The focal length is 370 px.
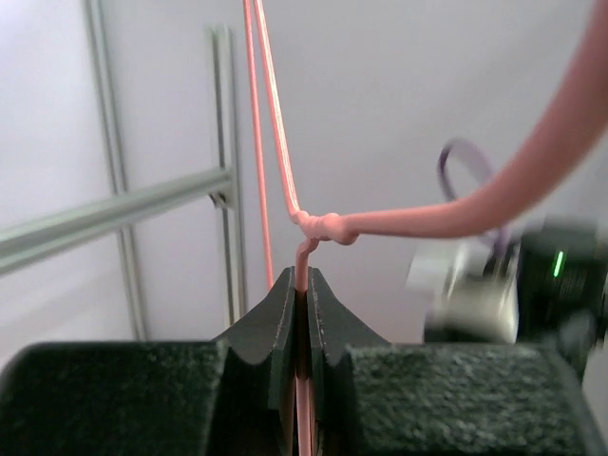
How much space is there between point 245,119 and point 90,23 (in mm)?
408

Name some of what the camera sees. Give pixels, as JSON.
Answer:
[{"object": "pink wire", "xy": [302, 285]}]

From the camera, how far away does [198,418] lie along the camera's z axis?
0.104ft

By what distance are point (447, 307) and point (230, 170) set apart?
1.595 feet

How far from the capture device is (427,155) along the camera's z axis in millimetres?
612

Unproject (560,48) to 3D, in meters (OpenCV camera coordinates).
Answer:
(0.354, -0.257, 0.513)

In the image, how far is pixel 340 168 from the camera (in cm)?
66.7

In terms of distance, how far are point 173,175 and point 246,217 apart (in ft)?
0.636

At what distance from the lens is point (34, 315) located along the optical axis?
2.227ft

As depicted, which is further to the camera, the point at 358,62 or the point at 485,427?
the point at 358,62

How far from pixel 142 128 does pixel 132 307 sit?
440 mm

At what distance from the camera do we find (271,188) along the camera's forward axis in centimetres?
72.3

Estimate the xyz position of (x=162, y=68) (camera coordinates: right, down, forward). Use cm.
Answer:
(-28.2, -32.5, 72.9)

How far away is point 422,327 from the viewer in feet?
2.302

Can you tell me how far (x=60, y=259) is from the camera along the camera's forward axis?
2.373 ft

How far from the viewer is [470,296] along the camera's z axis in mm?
241

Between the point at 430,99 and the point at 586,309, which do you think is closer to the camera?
the point at 586,309

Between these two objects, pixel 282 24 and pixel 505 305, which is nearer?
pixel 505 305
